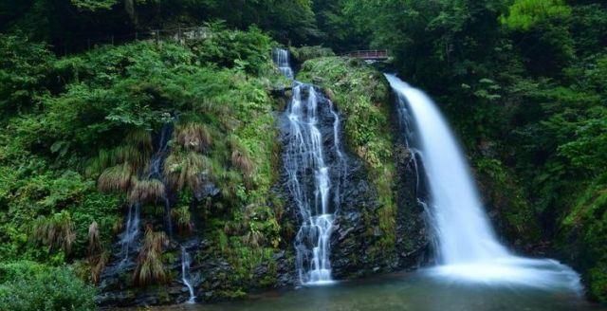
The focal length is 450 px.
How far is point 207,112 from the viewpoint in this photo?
1263 cm

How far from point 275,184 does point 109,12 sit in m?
10.2

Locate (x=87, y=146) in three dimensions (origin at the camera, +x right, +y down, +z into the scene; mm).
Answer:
(-5616, -235, 11773)

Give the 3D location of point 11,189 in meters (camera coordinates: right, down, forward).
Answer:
(-7.11, 0.82, 11.02)

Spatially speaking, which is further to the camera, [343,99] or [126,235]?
[343,99]

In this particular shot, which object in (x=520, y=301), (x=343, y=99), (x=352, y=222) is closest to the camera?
(x=520, y=301)

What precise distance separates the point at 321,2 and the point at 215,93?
58.1 feet

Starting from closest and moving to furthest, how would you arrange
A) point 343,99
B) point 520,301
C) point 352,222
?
point 520,301, point 352,222, point 343,99

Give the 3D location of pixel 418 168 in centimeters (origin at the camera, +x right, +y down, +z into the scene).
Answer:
(374, 42, 1467)

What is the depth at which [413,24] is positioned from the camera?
1761 cm

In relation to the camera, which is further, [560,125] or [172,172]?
[560,125]

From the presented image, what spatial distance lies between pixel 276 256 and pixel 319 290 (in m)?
1.42

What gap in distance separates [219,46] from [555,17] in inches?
514

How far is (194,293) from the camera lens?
33.3 feet

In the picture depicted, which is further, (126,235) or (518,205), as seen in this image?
(518,205)

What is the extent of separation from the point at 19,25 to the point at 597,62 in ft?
63.9

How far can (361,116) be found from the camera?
14391mm

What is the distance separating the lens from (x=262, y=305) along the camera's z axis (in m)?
9.61

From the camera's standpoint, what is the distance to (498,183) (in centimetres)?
1572

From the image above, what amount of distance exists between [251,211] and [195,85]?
3851mm

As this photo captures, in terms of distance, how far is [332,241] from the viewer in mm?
11953

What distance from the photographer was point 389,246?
12.6 metres

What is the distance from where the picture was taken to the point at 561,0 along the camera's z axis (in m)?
18.4
